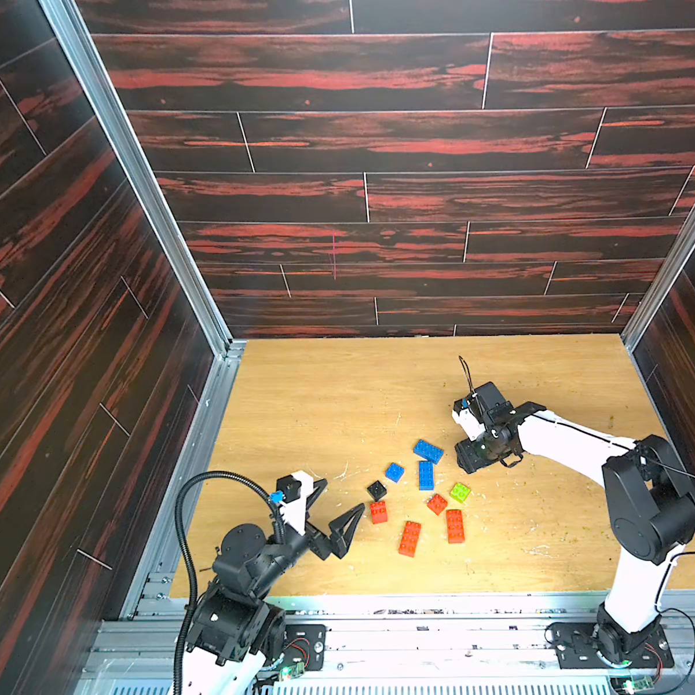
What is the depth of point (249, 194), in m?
0.906
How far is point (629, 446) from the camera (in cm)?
53.7
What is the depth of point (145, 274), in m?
0.901
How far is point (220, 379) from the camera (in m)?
1.190
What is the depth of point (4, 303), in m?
0.589
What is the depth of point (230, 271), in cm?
106.0
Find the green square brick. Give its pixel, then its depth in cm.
(459, 492), 92.4 cm
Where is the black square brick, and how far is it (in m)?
(376, 489), 0.924 m
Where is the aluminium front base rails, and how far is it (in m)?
(377, 644), 0.762 m
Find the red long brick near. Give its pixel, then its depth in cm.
(407, 546), 85.0 cm
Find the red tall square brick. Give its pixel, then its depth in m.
(380, 510), 0.879 m
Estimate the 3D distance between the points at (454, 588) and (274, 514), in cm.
40.0
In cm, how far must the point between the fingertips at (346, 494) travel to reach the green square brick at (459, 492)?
29.1
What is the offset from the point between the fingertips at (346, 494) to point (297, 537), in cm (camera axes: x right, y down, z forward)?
-6.3, 4.5, -8.5
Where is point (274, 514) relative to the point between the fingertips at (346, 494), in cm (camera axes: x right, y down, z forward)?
-9.1, 0.1, -10.9
